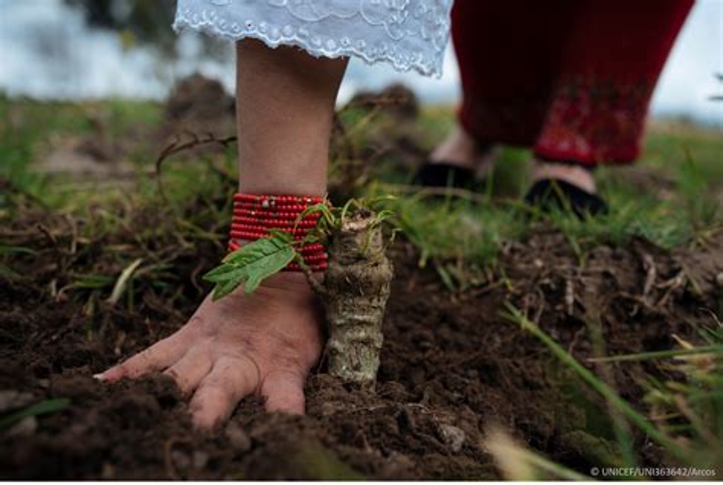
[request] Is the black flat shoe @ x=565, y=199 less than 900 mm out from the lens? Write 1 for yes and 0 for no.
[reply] 0
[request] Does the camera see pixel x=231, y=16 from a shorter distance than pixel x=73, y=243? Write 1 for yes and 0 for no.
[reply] 1
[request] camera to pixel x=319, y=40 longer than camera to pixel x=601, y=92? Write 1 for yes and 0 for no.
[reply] 0
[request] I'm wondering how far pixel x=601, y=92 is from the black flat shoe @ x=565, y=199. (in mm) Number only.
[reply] 172
